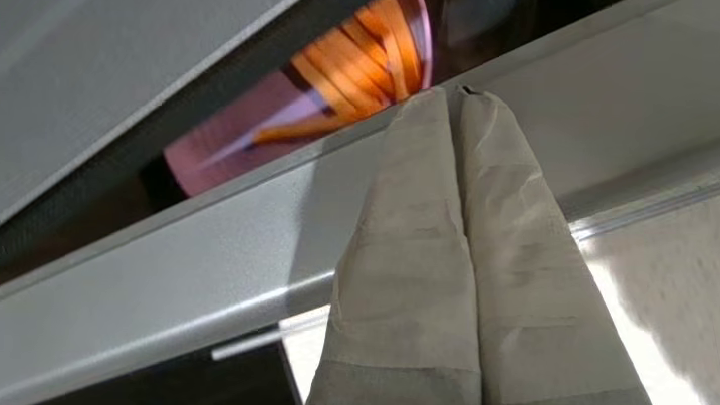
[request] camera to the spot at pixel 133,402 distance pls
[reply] About 53.8 cm.
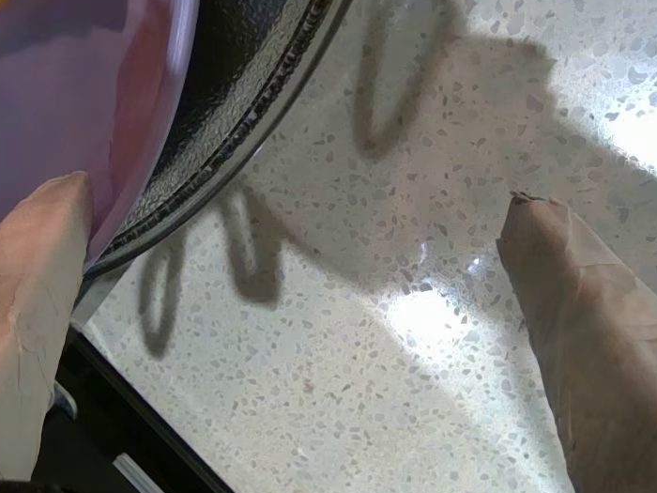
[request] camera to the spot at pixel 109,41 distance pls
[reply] About 14.1 cm.
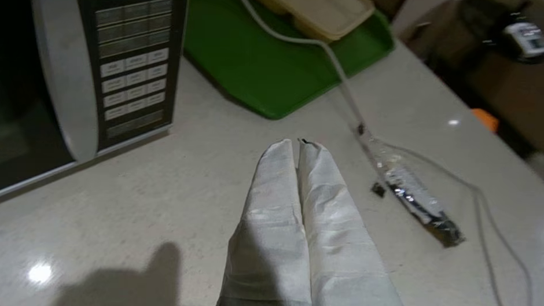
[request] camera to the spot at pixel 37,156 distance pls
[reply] About 33.5 cm.
